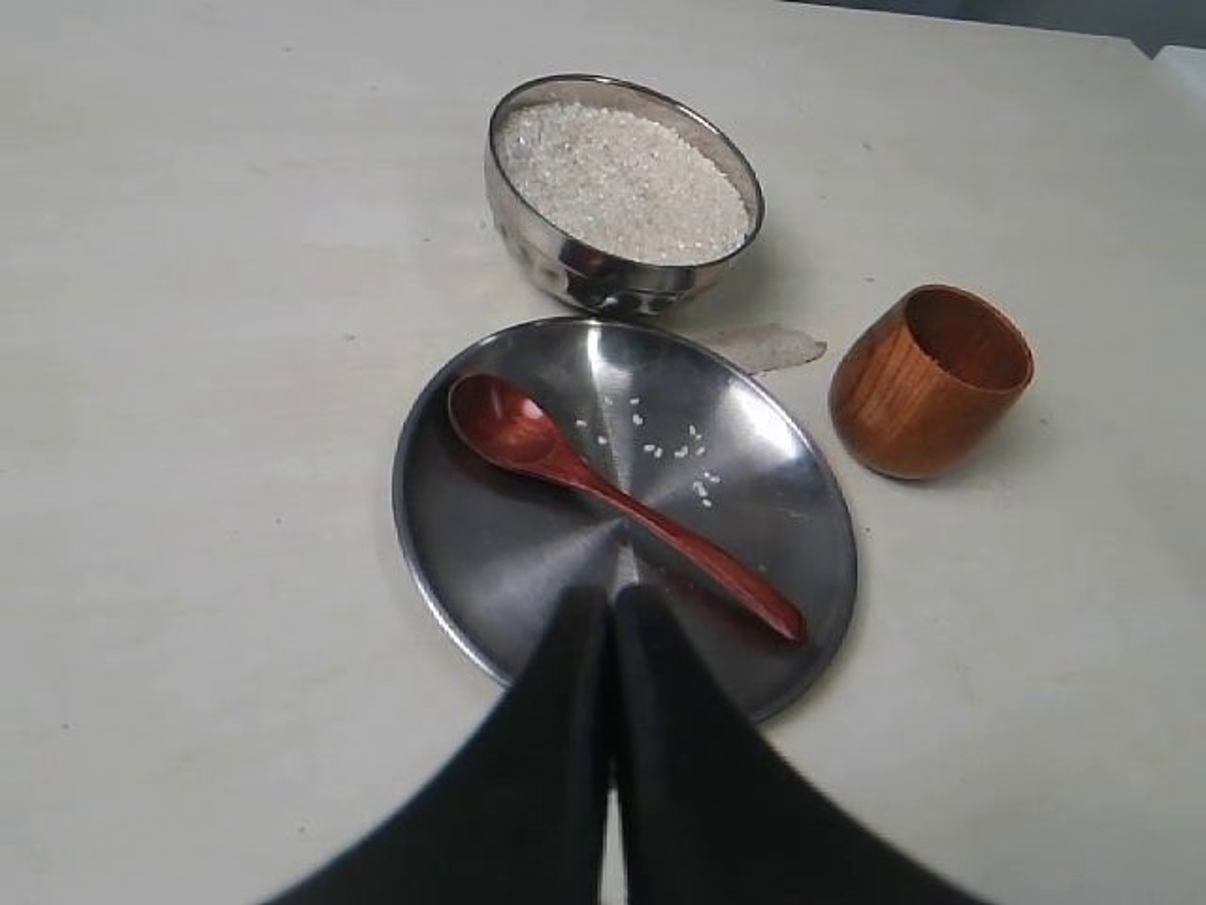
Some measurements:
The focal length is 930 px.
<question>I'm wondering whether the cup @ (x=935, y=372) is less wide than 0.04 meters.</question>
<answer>no</answer>
